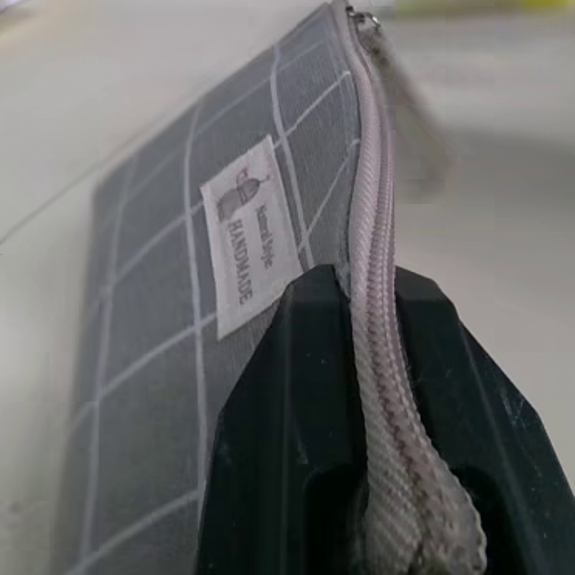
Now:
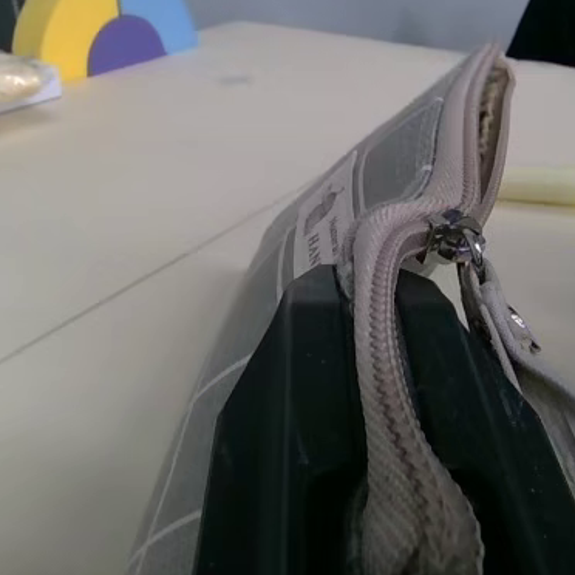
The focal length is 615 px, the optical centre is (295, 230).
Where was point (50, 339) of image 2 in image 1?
[103, 168]
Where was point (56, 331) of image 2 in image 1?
[106, 162]
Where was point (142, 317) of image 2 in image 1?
hidden
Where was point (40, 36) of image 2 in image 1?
out of view
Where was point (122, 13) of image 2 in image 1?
out of view
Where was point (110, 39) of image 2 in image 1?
out of view
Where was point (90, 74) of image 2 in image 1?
out of view
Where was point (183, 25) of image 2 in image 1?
out of view
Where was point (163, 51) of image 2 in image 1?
out of view
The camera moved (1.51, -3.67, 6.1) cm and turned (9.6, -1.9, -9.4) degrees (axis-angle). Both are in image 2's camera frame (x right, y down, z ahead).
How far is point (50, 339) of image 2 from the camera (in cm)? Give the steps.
In image 1: (103, 168)
Lens distortion: small
With the camera's turn undone = (103, 168) rotated by (-9.6, 1.9, 9.4) degrees = (130, 243)
Disparity in y = 243 - 339 = -96 px
Pixels from centre = 243 - 230 = 13 px
Depth = (focal length * move down - pixels from centre * move ahead) / disparity = (615 * (-3.67) - 13 * 6.1) / (-96) = (-2257.05 - 79.3) / (-96) = -2336.35 / (-96) = 24.3 cm
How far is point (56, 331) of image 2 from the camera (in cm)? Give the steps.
In image 1: (106, 162)
Lens distortion: small
With the camera's turn undone = (106, 162) rotated by (-9.6, 1.9, 9.4) degrees = (135, 237)
Disparity in y = 237 - 331 = -94 px
Pixels from centre = 237 - 230 = 7 px
Depth = (focal length * move down - pixels from centre * move ahead) / disparity = (615 * (-3.67) - 7 * 6.1) / (-94) = (-2257.05 - 42.7) / (-94) = -2299.75 / (-94) = 24.5 cm
